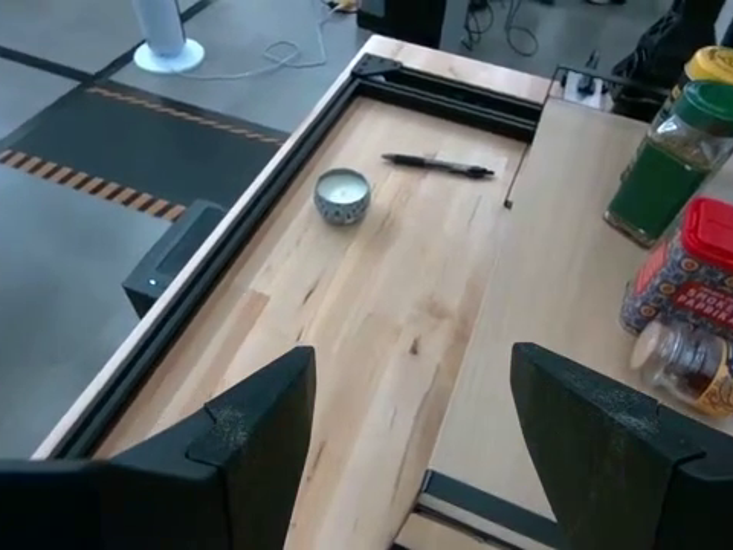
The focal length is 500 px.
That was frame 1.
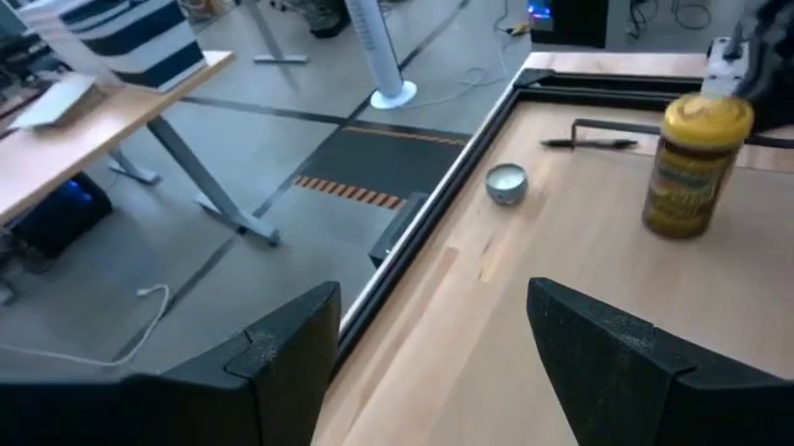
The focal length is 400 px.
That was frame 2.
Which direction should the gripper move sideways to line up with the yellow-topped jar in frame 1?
right
